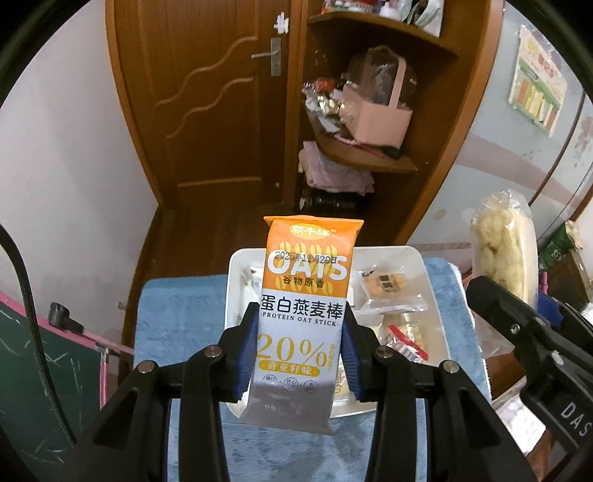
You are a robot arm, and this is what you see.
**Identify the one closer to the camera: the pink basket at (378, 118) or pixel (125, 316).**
The pink basket at (378, 118)

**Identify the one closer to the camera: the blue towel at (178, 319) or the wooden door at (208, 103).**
The blue towel

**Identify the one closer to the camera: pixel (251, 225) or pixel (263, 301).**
Pixel (263, 301)

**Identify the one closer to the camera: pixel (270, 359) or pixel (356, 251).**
Pixel (270, 359)

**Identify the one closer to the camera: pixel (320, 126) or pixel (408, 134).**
Pixel (408, 134)

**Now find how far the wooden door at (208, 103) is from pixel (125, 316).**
1.133 m

